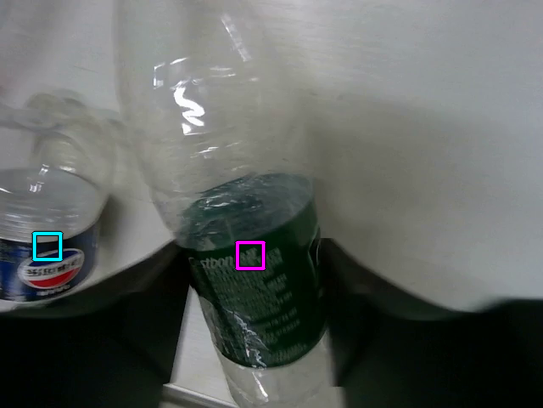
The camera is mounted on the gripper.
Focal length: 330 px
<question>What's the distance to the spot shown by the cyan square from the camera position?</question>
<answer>approx. 5.7 in</answer>
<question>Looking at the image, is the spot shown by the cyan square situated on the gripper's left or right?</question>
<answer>left</answer>
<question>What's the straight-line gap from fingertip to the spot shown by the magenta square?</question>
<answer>approx. 1.8 in</answer>
